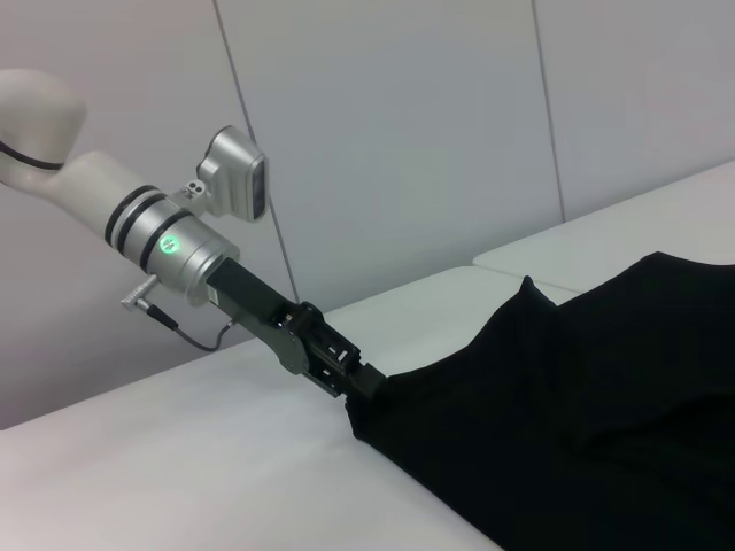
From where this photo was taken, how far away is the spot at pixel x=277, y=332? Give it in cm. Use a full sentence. The camera is separated from the spot at pixel x=277, y=332 by 51.4cm.
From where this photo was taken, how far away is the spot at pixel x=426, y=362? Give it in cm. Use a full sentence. The camera is separated from the spot at pixel x=426, y=362 by 61.5cm.
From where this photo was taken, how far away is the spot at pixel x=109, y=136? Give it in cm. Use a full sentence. The camera is separated from the spot at pixel x=109, y=136 by 75.4cm.
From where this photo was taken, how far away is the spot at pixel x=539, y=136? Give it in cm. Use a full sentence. The camera is separated from the spot at pixel x=539, y=136 by 93.8cm.
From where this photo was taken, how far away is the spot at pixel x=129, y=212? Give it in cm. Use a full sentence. The camera is separated from the spot at pixel x=129, y=212 by 52.0cm.
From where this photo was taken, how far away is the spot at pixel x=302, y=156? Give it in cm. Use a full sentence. The camera is separated from the spot at pixel x=302, y=156 by 82.9cm.
